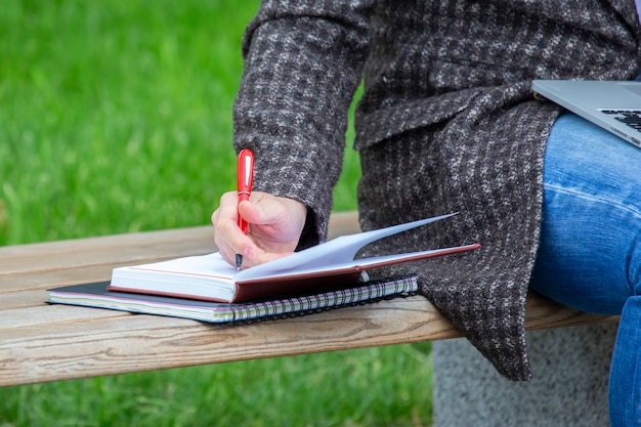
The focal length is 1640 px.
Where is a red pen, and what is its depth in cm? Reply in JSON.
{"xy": [244, 189], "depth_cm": 158.4}
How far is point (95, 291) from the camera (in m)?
1.62
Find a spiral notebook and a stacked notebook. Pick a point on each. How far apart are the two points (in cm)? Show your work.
Spiral notebook: pixel (231, 310), depth ≈ 152.3 cm
Stacked notebook: pixel (257, 283), depth ≈ 149.7 cm
Difference in the image plane ≈ 3.6 cm
Depth difference = 152.3 - 149.7 = 2.6 cm
Distance = √(difference in the image plane² + depth difference²) = √(3.6² + 2.6²) = 4.4 cm
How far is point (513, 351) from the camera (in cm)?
159.2
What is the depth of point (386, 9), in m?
1.85
